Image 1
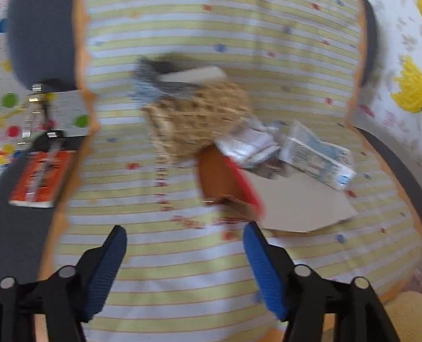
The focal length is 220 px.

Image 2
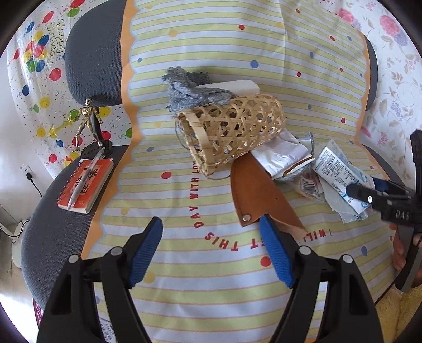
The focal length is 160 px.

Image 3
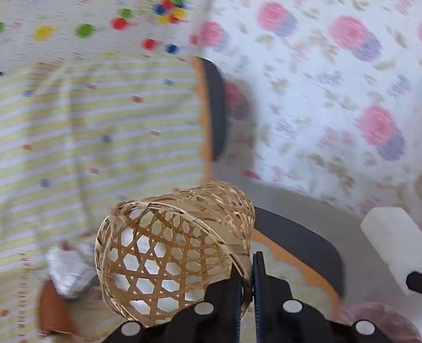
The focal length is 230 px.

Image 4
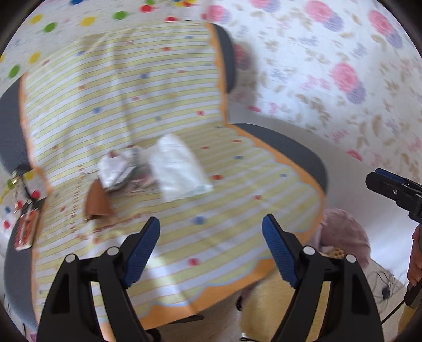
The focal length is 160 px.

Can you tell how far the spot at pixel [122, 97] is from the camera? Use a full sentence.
The spot at pixel [122, 97] has a depth from the camera of 30.3 cm.

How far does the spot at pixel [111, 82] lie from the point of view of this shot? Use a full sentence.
The spot at pixel [111, 82] is at a depth of 26.9 cm.

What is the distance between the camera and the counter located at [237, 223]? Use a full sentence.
In camera coordinates, the counter located at [237, 223] has a depth of 21.4 cm.

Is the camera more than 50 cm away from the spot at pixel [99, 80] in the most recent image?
nope

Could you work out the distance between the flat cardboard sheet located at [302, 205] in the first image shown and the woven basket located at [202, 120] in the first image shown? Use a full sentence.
The real-world distance between the flat cardboard sheet located at [302, 205] in the first image shown and the woven basket located at [202, 120] in the first image shown is approximately 16.4 cm.

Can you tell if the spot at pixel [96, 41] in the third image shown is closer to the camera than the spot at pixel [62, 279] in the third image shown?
nope

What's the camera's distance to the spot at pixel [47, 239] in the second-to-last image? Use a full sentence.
The spot at pixel [47, 239] in the second-to-last image has a depth from the camera of 35.1 cm.

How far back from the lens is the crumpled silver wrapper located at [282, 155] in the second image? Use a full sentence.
The camera sees the crumpled silver wrapper located at [282, 155] in the second image at a depth of 19.1 cm.

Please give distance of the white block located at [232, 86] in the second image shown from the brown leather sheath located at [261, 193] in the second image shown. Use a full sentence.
The real-world distance between the white block located at [232, 86] in the second image shown and the brown leather sheath located at [261, 193] in the second image shown is approximately 15.7 cm.

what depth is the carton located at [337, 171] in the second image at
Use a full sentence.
The depth of the carton located at [337, 171] in the second image is 16.4 cm.

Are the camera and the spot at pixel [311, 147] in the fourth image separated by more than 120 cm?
nope

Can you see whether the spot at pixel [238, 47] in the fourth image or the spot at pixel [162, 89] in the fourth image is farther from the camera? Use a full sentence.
For the spot at pixel [238, 47] in the fourth image versus the spot at pixel [162, 89] in the fourth image, the deeper object is the spot at pixel [238, 47] in the fourth image.

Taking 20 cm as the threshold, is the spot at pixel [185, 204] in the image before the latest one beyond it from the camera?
nope

